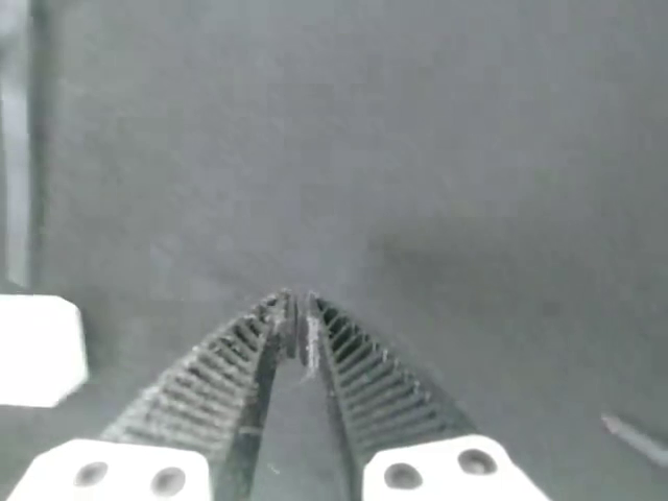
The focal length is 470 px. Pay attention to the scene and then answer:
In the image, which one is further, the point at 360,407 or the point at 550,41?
the point at 550,41

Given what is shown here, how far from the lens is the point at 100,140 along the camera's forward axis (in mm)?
154

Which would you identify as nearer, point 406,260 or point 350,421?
point 350,421

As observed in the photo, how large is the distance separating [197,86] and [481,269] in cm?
10.8

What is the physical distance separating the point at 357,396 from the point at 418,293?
0.07 metres

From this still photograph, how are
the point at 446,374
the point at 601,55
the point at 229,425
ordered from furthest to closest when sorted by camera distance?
the point at 446,374
the point at 601,55
the point at 229,425

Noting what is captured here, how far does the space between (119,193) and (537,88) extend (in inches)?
5.35

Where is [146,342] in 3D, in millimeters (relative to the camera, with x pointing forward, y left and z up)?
(167, 64, -35)

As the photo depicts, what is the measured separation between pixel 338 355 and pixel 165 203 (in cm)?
8.6

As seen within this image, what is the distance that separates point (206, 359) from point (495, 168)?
10.4cm

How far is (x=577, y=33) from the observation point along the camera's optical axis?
140mm

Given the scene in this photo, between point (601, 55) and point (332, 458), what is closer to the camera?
point (601, 55)

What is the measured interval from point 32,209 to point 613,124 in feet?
0.62

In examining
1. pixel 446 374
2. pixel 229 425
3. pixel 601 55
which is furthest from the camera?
pixel 446 374

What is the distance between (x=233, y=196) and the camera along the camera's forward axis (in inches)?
6.12

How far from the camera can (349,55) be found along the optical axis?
14.5cm

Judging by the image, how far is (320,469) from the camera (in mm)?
172

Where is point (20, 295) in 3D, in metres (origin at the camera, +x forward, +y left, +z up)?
(0.165, 0.107, -0.018)

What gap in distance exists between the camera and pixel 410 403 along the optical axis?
89 millimetres

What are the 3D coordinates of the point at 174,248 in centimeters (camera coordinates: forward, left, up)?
(16.0, 5.2, -0.2)

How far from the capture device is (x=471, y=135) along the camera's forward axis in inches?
5.80

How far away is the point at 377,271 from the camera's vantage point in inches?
6.20

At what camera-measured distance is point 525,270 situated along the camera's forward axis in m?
0.15
